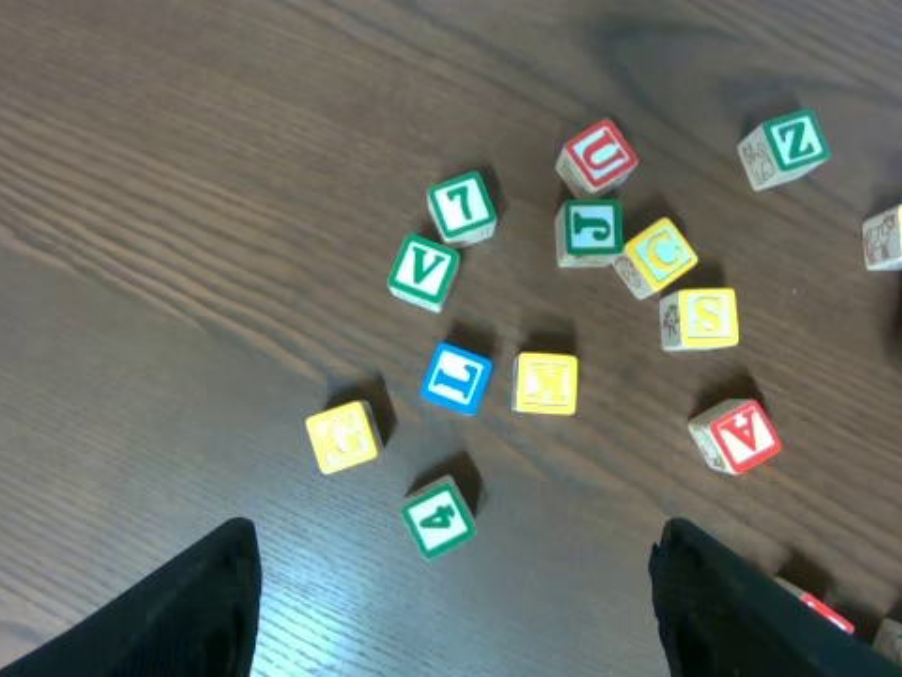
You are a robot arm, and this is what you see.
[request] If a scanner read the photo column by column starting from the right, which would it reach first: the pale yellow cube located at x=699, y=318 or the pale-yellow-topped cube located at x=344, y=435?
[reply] the pale yellow cube
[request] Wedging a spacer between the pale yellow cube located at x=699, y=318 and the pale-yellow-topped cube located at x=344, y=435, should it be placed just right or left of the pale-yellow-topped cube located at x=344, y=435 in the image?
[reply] right
